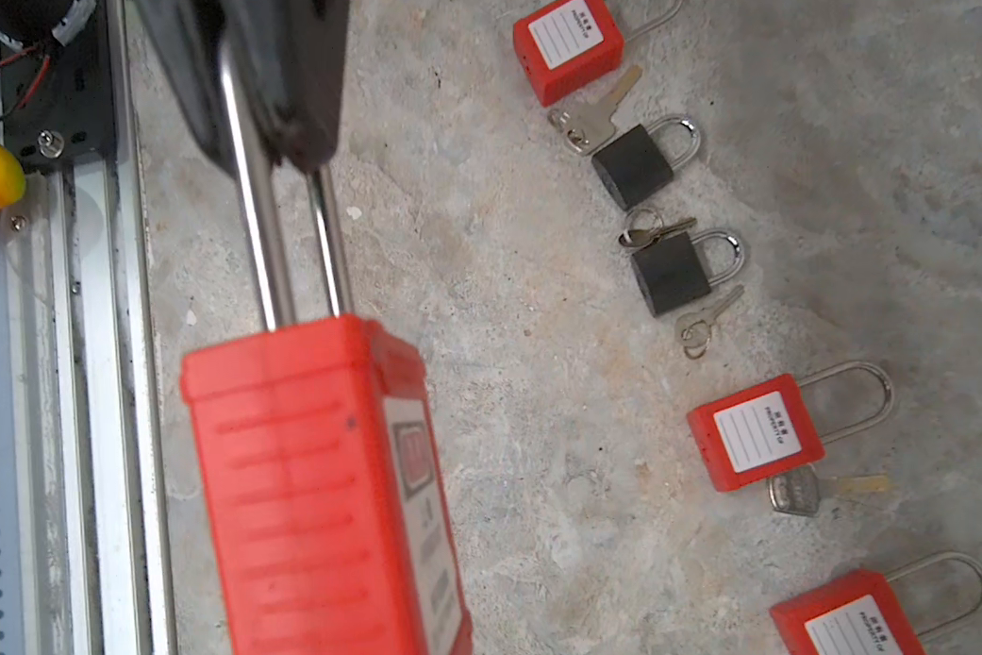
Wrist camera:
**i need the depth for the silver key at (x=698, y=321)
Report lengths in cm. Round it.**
32

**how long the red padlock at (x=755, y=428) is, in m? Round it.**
0.10

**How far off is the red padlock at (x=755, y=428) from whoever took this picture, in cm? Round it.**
29

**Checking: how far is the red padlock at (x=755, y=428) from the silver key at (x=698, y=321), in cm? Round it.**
6

